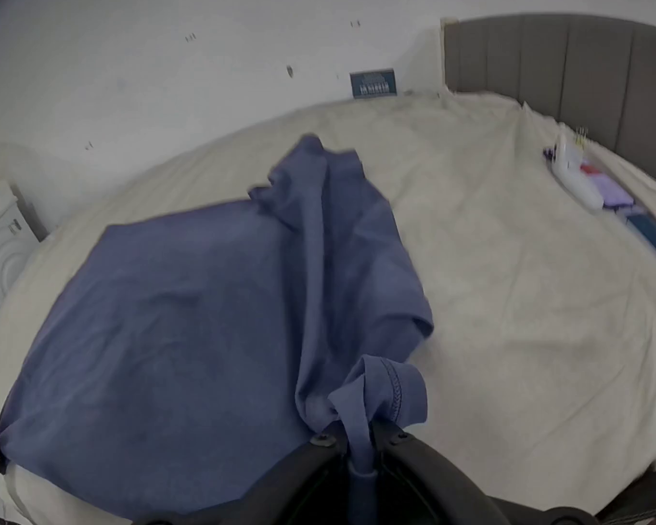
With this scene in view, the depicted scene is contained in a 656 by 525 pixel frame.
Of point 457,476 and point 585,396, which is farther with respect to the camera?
point 585,396

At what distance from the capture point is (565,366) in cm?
12.1

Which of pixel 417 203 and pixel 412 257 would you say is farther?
pixel 417 203

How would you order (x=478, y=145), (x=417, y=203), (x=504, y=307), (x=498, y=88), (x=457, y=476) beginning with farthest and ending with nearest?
1. (x=498, y=88)
2. (x=478, y=145)
3. (x=417, y=203)
4. (x=504, y=307)
5. (x=457, y=476)

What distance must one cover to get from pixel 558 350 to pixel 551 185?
0.249 meters

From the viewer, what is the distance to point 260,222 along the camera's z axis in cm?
27.0

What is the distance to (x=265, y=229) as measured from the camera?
26.0 cm

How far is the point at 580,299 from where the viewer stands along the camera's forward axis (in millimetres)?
150

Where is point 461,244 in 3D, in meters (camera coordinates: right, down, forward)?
(0.117, -0.019, 0.222)

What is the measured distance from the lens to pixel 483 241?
0.219m

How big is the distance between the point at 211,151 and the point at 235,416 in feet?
2.541

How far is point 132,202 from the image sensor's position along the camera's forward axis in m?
0.596

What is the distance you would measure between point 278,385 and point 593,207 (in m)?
0.380

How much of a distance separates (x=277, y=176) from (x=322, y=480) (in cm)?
29.5

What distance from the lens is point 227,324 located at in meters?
0.192

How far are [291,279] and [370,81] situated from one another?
1079 millimetres

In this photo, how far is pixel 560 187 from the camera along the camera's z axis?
10.28 inches

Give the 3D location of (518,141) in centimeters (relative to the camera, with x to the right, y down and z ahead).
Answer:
(30.5, -21.7, 35.8)

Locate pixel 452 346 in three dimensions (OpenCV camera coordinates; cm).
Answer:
(7.9, 5.2, 15.6)

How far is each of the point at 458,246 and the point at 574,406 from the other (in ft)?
0.521

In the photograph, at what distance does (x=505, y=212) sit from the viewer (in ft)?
0.794

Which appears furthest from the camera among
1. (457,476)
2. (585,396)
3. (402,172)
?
(402,172)

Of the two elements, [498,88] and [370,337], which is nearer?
[370,337]
